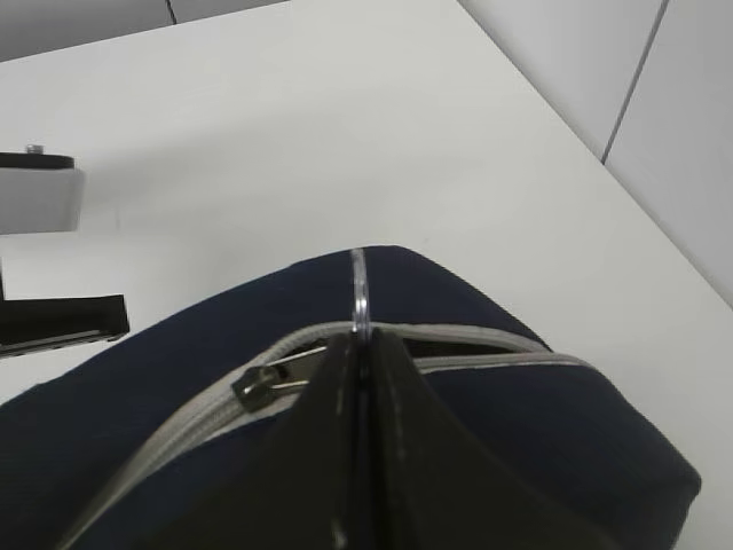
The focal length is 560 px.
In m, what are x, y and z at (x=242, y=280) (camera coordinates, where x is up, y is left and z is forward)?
(-0.021, 0.102, 0.453)

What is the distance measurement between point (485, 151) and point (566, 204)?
9.4 cm

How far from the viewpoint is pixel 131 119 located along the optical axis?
0.594 meters

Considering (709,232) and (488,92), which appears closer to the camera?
(709,232)

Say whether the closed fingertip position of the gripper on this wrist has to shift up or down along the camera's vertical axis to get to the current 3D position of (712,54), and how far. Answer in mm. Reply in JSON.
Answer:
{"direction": "up", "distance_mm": 164}

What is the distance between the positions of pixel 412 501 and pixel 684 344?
1.331ft

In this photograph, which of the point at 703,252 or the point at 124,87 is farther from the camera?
the point at 124,87

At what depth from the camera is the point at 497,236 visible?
1.549ft

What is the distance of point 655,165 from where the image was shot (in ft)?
1.547

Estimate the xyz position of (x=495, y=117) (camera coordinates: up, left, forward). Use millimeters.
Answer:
(138, -128, 570)

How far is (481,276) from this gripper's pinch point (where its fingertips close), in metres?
0.337

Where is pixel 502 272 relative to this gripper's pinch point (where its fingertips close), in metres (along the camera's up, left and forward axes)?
(0.011, -0.107, 0.328)

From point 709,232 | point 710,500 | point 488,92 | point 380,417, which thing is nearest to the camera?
point 380,417

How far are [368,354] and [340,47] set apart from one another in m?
0.616

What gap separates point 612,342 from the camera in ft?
1.332

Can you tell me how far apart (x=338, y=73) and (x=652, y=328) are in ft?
1.353

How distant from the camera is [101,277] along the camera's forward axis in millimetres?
459

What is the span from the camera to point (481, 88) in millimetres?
602

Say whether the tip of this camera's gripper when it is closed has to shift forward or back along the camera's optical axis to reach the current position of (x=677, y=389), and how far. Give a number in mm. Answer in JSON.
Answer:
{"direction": "forward", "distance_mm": 260}

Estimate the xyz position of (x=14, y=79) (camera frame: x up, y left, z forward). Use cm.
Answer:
(20.0, 40.7, 64.9)

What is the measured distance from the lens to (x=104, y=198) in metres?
0.520

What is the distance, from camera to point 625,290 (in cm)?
43.4

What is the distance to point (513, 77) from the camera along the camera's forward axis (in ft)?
2.006

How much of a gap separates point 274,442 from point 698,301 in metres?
0.434

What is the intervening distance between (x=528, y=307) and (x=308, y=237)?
18.9 cm

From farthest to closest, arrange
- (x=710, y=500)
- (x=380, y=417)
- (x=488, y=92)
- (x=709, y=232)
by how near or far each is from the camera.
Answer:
(x=488, y=92), (x=709, y=232), (x=710, y=500), (x=380, y=417)

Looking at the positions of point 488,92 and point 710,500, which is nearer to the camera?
point 710,500
